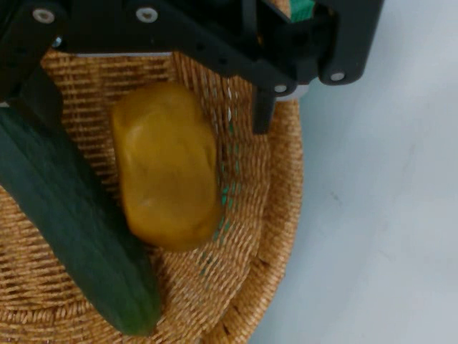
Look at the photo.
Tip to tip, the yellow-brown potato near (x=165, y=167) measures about 90 millimetres.
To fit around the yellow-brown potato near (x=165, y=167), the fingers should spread 48 millimetres.
